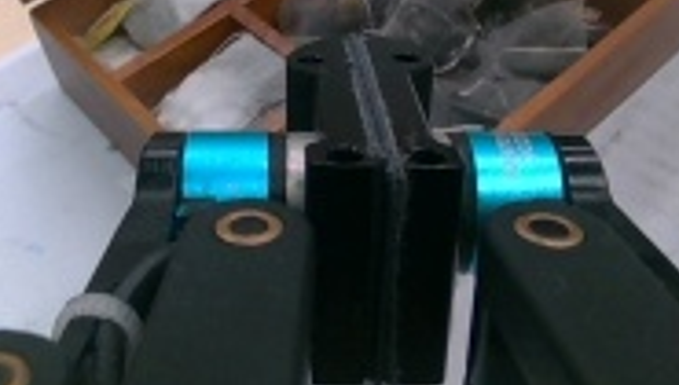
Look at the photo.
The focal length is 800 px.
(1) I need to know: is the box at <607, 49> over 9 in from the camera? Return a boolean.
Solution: true
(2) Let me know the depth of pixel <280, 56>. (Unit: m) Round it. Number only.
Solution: 0.31
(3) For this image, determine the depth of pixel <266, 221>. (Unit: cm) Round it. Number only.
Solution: 8
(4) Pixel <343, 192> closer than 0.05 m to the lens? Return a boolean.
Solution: false
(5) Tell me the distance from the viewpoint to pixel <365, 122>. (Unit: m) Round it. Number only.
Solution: 0.10
